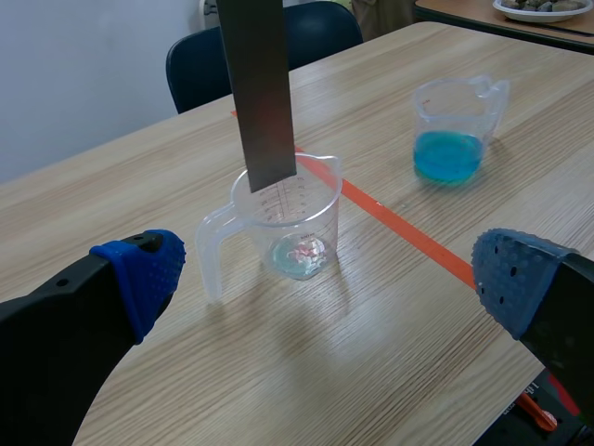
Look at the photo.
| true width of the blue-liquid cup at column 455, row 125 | 8 centimetres |
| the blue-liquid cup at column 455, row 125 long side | 11 centimetres |
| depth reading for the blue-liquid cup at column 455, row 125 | 37 centimetres |
